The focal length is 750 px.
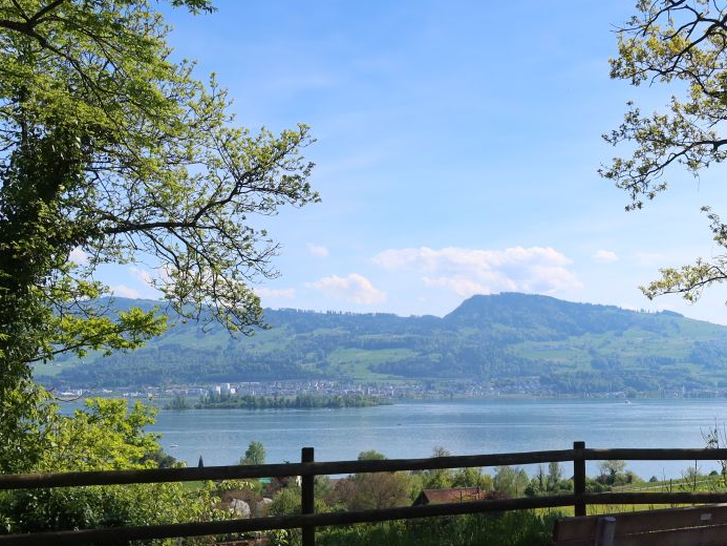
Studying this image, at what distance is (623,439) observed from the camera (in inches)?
2974

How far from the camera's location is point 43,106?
10.8 m

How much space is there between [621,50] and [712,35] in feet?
5.38

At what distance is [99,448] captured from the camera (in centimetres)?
1230

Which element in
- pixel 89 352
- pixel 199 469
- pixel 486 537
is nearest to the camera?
pixel 199 469

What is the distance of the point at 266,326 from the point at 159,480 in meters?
7.91

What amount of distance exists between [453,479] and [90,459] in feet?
48.3

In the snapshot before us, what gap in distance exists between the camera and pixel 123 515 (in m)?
7.19

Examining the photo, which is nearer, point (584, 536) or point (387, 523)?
point (584, 536)

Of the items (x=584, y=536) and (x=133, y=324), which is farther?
(x=133, y=324)

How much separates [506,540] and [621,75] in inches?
346

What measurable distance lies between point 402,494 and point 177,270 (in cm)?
763

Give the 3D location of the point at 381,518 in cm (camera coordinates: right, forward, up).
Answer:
(17, 703, -231)

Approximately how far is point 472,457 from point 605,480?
73.6ft

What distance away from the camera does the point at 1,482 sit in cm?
610

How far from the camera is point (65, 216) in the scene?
12360 millimetres

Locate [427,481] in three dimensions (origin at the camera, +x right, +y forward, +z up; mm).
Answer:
(2132, 24550, -6895)

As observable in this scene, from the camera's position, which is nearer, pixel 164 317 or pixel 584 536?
pixel 584 536

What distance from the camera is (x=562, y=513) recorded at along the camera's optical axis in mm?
8967

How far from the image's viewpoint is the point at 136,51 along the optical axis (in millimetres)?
8129

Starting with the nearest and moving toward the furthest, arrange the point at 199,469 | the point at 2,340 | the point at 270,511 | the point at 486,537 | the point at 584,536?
1. the point at 584,536
2. the point at 199,469
3. the point at 486,537
4. the point at 2,340
5. the point at 270,511

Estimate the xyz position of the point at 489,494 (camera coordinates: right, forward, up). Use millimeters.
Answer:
(1920, 11227, -3362)

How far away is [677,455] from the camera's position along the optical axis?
7590mm
